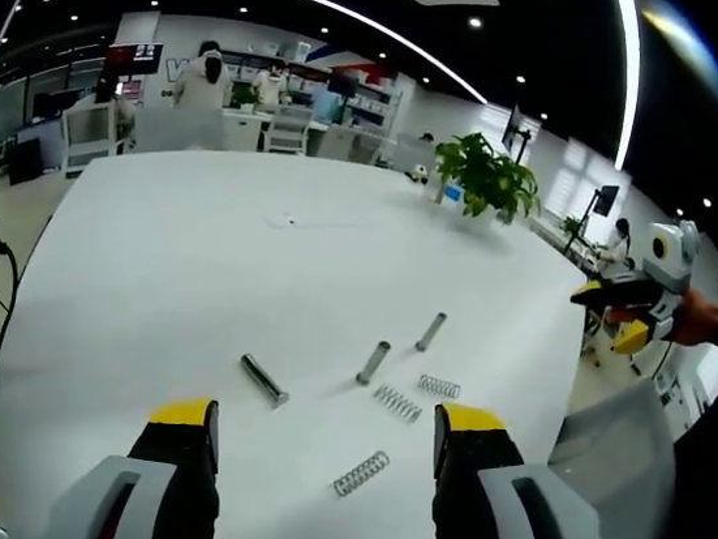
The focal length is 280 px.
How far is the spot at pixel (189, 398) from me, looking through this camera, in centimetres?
18.6 centimetres
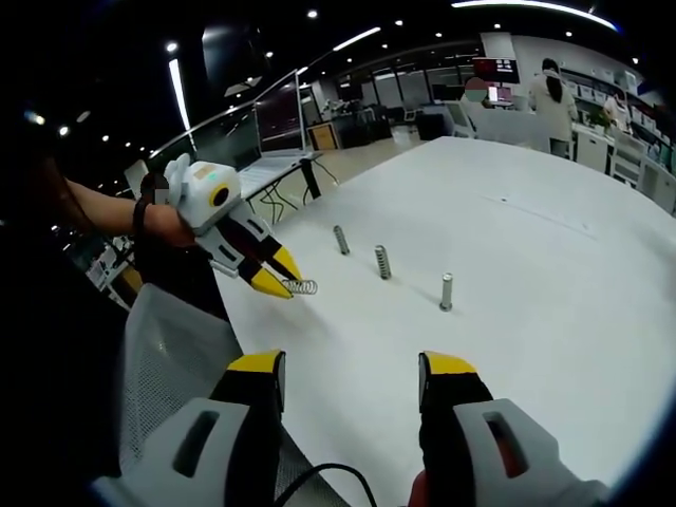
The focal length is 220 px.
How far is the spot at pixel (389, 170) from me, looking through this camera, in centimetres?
71.7 centimetres
